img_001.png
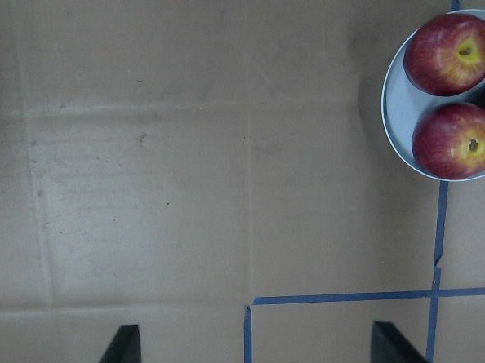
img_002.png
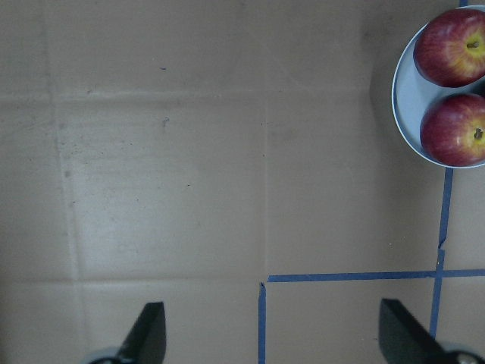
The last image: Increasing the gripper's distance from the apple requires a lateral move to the left.
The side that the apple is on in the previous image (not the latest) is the right.
